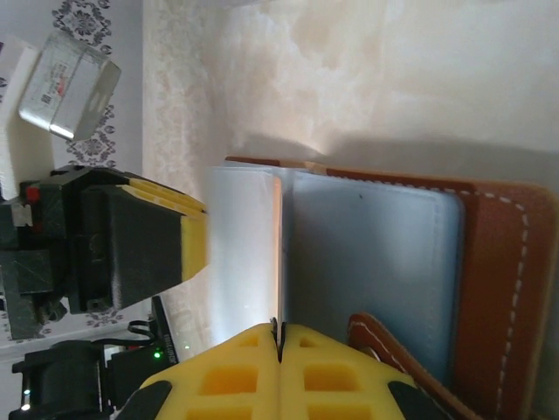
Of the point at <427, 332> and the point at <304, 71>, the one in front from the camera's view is the point at <427, 332>.
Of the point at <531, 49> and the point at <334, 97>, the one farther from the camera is the point at <334, 97>.
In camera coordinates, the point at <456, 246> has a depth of 7.1 cm.
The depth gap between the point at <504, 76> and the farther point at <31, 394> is 26.2 cm.
